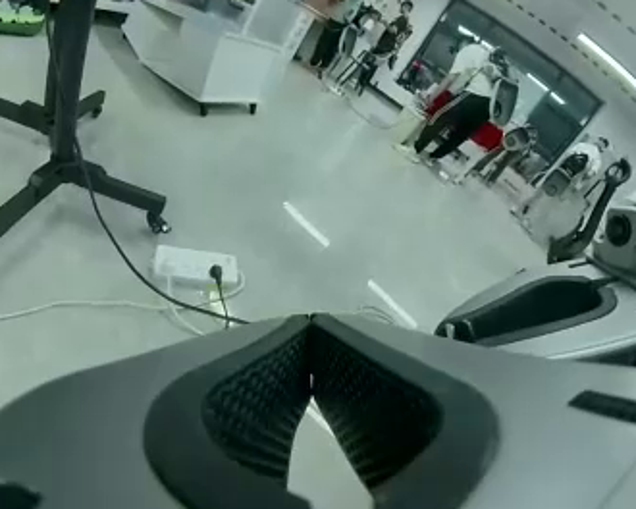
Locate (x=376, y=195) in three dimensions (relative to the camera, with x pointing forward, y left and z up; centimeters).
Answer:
(174.2, -36.3, 35.1)

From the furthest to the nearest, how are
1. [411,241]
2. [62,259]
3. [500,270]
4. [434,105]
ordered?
[434,105], [500,270], [411,241], [62,259]

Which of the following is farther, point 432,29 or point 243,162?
point 432,29

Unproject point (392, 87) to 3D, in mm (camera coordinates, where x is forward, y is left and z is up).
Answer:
(5092, -1543, 3276)

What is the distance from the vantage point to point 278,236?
1.033 meters

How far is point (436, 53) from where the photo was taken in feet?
15.073

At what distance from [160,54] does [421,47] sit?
538.2 cm

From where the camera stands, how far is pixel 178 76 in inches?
45.79

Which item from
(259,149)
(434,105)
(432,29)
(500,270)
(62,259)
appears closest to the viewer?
(62,259)

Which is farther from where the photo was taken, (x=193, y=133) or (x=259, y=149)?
(x=259, y=149)

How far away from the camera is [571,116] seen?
13.368 feet

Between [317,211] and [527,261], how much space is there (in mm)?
2527

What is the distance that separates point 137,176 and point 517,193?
19.580ft

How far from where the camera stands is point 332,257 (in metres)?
1.122

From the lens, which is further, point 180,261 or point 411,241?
point 411,241

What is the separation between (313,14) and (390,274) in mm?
3302

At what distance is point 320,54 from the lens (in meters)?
3.284

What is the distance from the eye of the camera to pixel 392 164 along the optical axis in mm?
2354

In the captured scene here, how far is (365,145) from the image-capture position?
2.327 meters

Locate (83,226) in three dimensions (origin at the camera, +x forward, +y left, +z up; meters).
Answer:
(0.628, 0.598, 0.041)

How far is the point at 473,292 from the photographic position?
5.123 ft

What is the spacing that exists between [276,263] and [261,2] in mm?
2620

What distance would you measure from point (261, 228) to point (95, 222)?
527 millimetres
